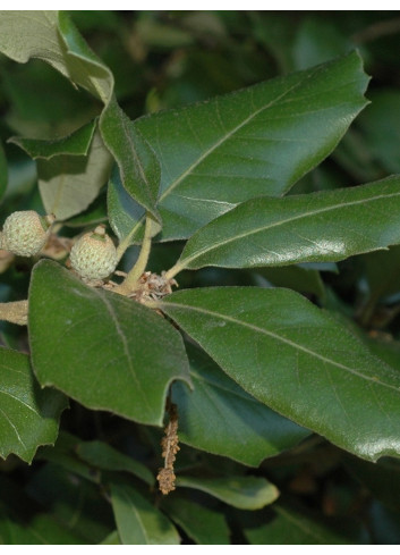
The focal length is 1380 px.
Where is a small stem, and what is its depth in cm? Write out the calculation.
Position in the image: (138, 261)
Edge pixels: (126, 292), (151, 219)
Size in pixels = sqrt((151 - 126)^2 + (292 - 219)^2) = 77 px
Physical size: about 1.6 cm
Depth = focal length * physical size / size in pixels = 1380 * 1.6 / 77 = 28.7 cm
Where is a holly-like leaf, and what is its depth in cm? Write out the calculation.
Position in the image: (250, 141)
Edge pixels: (160, 193), (366, 77)
Size in pixels = sqrt((366 - 160)^2 + (193 - 77)^2) = 236 px
Physical size: about 5.5 cm
Depth = focal length * physical size / size in pixels = 1380 * 5.5 / 236 = 32.2 cm
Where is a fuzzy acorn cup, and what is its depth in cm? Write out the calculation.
Position in the image: (94, 255)
Edge pixels: (88, 279), (101, 226)
Size in pixels = sqrt((101 - 88)^2 + (279 - 226)^2) = 55 px
Physical size: about 1.1 cm
Depth = focal length * physical size / size in pixels = 1380 * 1.1 / 55 = 27.6 cm
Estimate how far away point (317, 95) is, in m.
0.326
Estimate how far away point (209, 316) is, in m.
0.281
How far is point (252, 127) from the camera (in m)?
0.326
